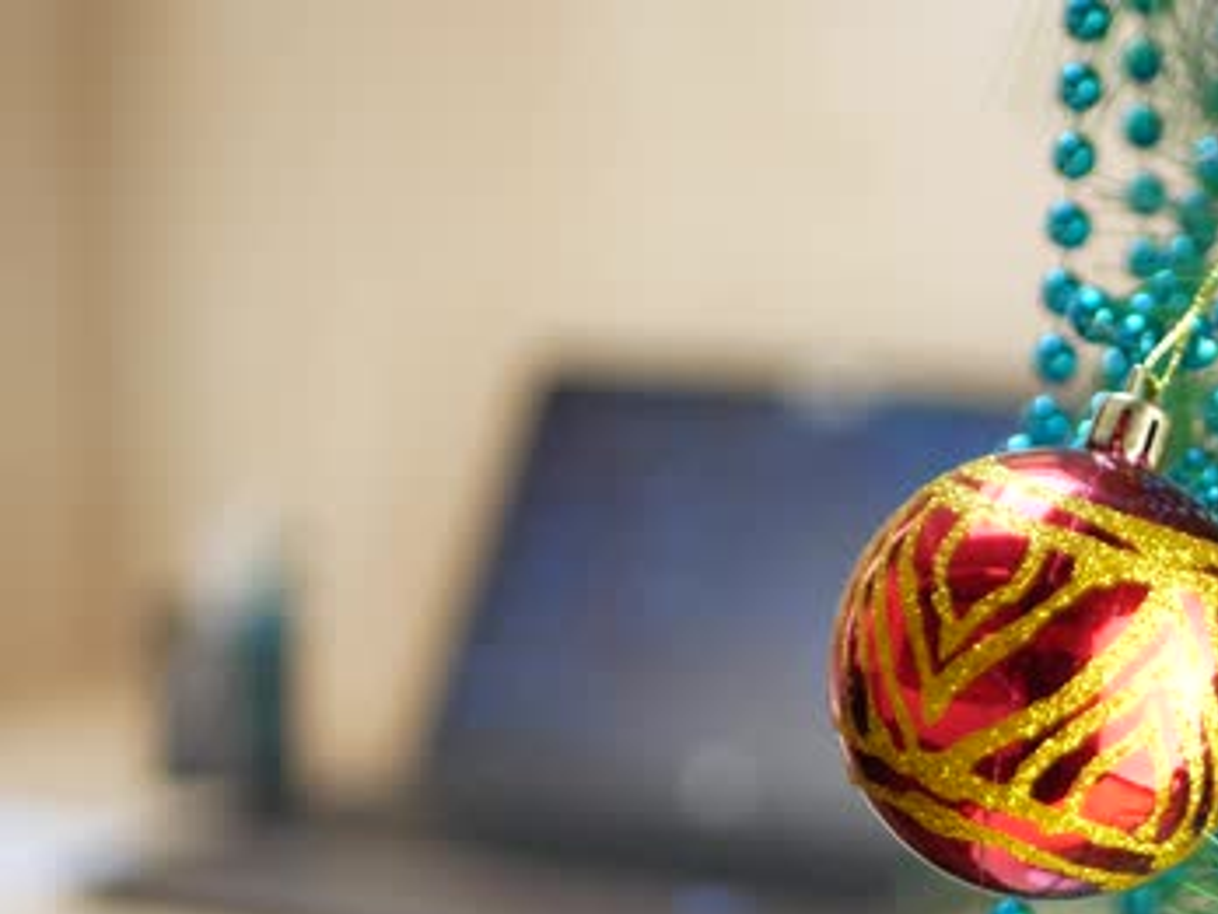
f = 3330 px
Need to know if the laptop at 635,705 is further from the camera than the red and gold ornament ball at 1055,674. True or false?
true
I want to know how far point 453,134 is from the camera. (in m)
1.47
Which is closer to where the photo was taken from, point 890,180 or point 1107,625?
point 1107,625
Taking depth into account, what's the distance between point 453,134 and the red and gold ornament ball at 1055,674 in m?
1.06
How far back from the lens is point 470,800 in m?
1.37
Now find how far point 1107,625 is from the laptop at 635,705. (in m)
0.89
